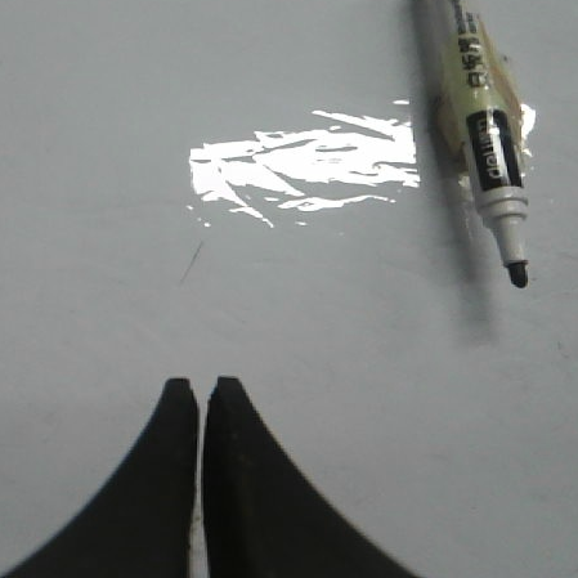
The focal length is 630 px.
Lining up with the marker — what's the left/right and up/down move for the gripper in cm? Return JSON. Positive means right and up.
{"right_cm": 9.4, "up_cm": 3.3}
fingertips to the marker, forward component along the gripper's pointing direction only in cm? Return JSON.
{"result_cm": 11.2}
How far does the short thin dark stroke sit from the gripper fingertips in cm? Return JSON.
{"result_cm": 10.3}
